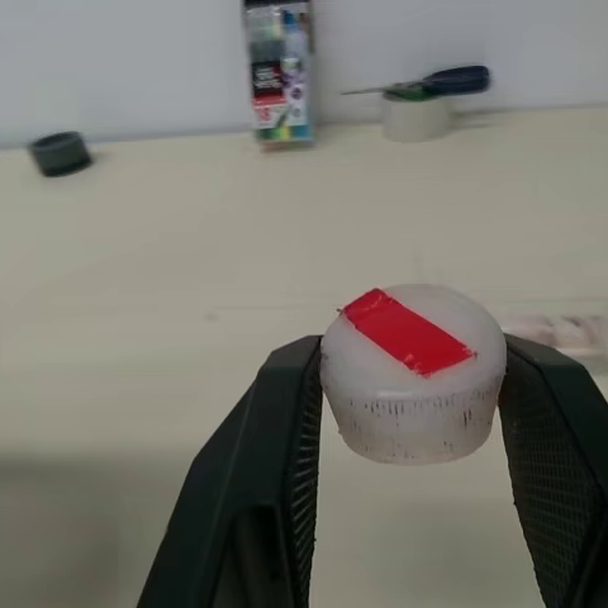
Operator: Check whether the width of the white cap at (x=393, y=411) is under 6 centimetres.
Robot: Yep.
Operator: I want to know how far the white cap at (x=393, y=411) is from the camera. I need it in cm. Digits only.
Robot: 8.2
